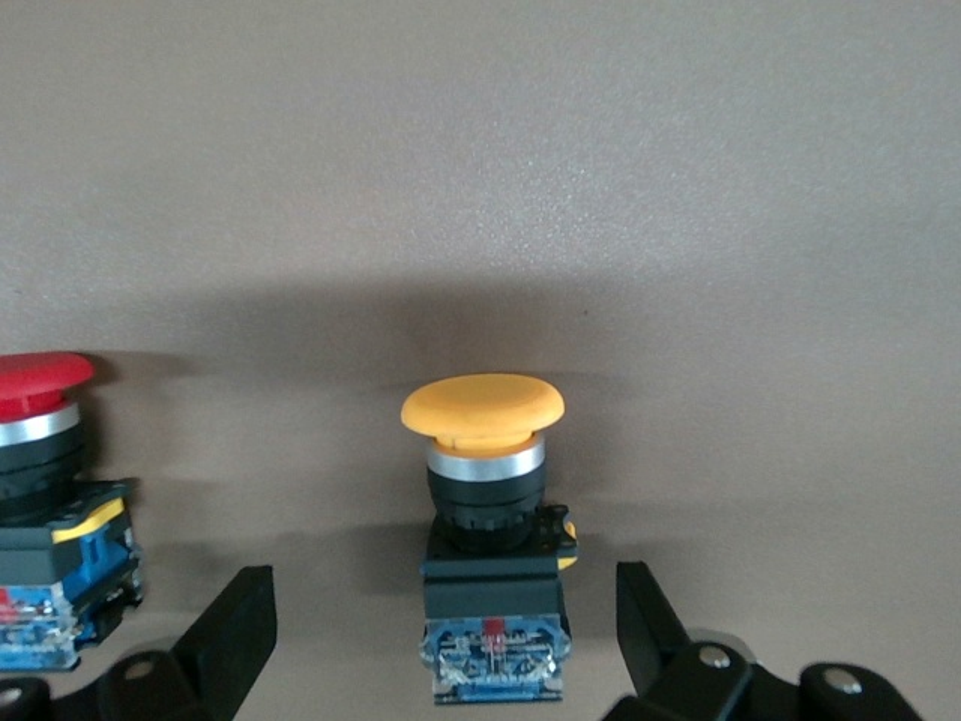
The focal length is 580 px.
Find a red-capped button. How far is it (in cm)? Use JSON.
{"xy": [35, 379], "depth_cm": 14.2}
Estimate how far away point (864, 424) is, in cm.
15.8
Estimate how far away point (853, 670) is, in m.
0.096
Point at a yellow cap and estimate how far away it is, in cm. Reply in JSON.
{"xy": [485, 412], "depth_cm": 13.5}
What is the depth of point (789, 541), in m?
0.164
